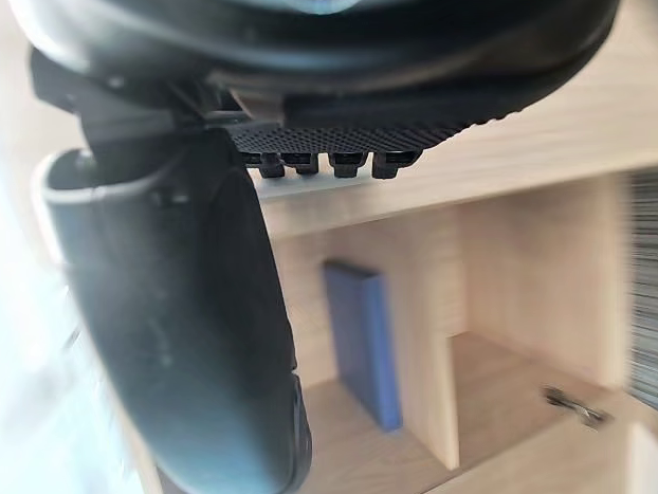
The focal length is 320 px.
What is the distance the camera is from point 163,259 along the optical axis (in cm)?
4.7

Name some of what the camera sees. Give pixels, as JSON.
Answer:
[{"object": "blue folder", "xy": [365, 342]}]

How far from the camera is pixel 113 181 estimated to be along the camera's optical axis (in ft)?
0.145

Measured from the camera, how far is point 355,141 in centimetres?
7.6

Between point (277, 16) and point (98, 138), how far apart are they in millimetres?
29

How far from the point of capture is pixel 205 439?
63 mm

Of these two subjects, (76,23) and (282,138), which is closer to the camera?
(76,23)

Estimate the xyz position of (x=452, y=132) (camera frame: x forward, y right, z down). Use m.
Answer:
(0.069, 0.027, -0.025)

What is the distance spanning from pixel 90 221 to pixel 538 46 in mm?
68

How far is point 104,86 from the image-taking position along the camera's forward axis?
0.144 ft

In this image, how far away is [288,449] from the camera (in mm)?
75

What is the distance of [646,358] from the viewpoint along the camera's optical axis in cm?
58.5

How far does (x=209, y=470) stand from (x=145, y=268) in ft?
0.156

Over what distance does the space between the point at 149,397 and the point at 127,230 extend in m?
0.031

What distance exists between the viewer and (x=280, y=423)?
0.070 meters

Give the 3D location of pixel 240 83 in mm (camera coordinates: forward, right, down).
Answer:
(47, -13, -24)

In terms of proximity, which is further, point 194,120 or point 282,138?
point 282,138
